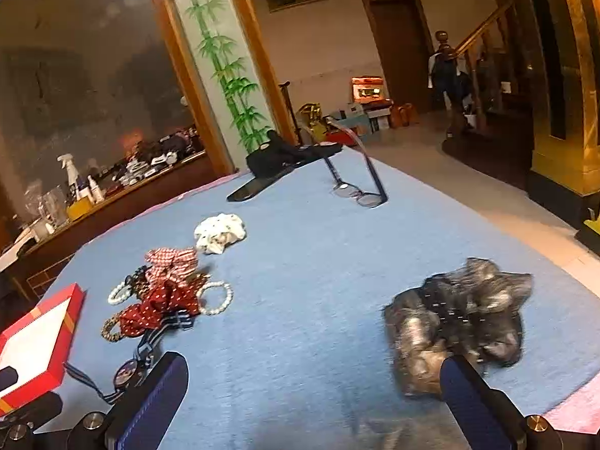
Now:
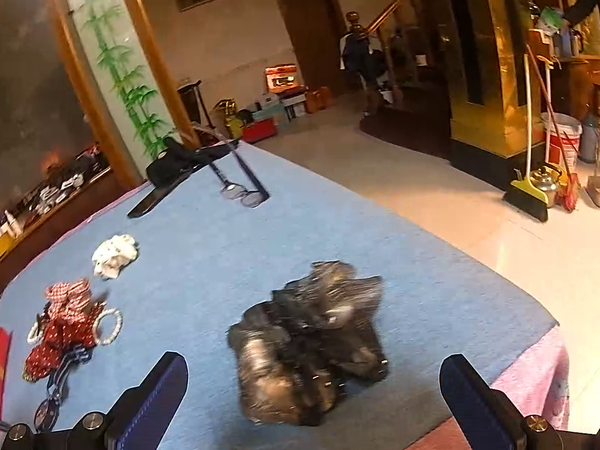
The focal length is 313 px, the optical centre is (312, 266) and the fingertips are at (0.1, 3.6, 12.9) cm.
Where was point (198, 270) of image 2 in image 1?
[317, 257]
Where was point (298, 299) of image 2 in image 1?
[453, 287]
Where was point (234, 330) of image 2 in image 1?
[391, 308]
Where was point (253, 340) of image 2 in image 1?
[413, 318]
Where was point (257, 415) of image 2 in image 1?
[417, 383]
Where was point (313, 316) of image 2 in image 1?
[468, 303]
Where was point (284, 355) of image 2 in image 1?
[439, 335]
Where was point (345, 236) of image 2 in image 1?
[468, 244]
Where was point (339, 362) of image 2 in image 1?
[486, 344]
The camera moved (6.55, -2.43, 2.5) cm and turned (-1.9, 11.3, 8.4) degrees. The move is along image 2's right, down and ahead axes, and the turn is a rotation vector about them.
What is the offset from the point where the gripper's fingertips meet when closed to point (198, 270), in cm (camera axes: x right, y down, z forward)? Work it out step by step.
Match in image 1: (317, 257)
Lens distortion: too large to triangulate
Estimated depth ~ 35.7 cm
Right of the camera ~ -13.7 cm
Down from the camera ~ 0.5 cm
From the fingertips = (right, down, depth) - fingertips = (-13.7, 0.5, 35.7) - (0.1, 3.6, 12.9) = (-13.8, -3.1, 22.8) cm
Between the fingers? no
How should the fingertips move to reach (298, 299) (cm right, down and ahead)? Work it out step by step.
Match in image 1: (453, 287)
Lens distortion: too large to triangulate
Estimated depth ~ 18.3 cm
Right of the camera = (x - centre x) * depth / focal length = (298 - 312) * 18.3 / 313 = -0.8 cm
Down from the camera = (y - centre y) * depth / focal length = (299 - 266) * 18.3 / 313 = 1.9 cm
From the fingertips = (right, down, depth) - fingertips = (-0.8, 1.9, 18.3) - (0.1, 3.6, 12.9) = (-0.9, -1.7, 5.4) cm
Between the fingers? no
